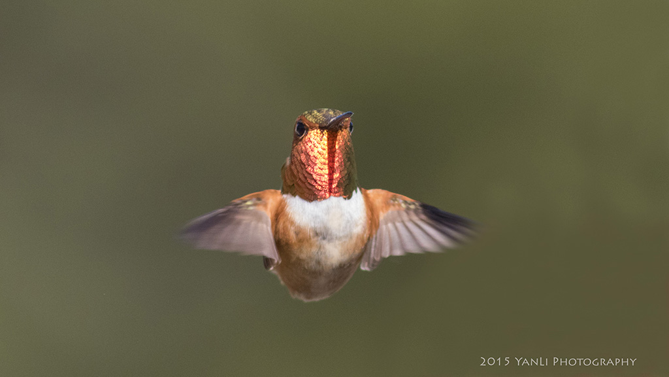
Give me the depth of the hummingbird located at (325, 215). Measure in mm. A rough figure will do.
Answer:
233 millimetres
is the camera less than 430 millimetres away from point (337, 230)
Answer:
yes
Depth to point (306, 193), please. Measure in mm. A rough figure will do.
Answer:
231 millimetres
